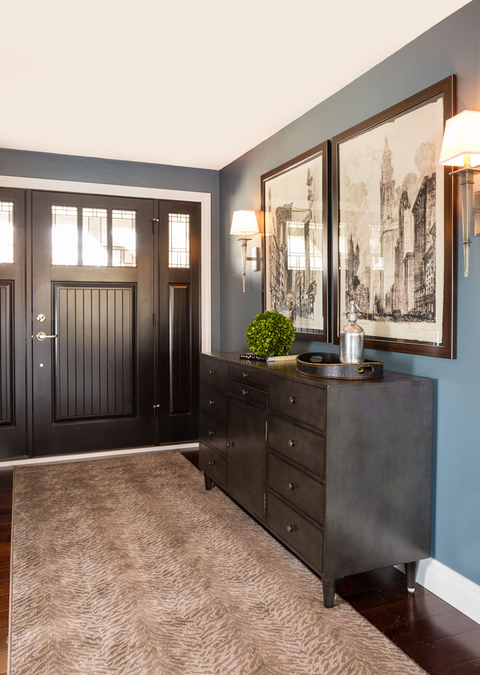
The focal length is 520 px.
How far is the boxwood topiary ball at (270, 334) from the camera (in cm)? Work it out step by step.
Endpoints: (246, 334), (295, 334)
True size ≈ 29.0 cm
Size in pixels = 295 − 246 = 49 px
Depth = focal length × true size / size in pixels = 520 × 29.0 / 49 = 307.8 cm
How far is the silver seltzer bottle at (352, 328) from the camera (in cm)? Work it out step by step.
Endpoints: (352, 300), (352, 364)
True size ≈ 29.7 cm
Size in pixels = 364 − 300 = 64 px
Depth = focal length × true size / size in pixels = 520 × 29.7 / 64 = 241.3 cm
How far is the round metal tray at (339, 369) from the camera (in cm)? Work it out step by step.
Endpoints: (296, 361), (383, 372)
True size ≈ 38.3 cm
Size in pixels = √((383 − 296)² + (372 − 361)²) = 88 px
Depth = focal length × true size / size in pixels = 520 × 38.3 / 88 = 226.3 cm
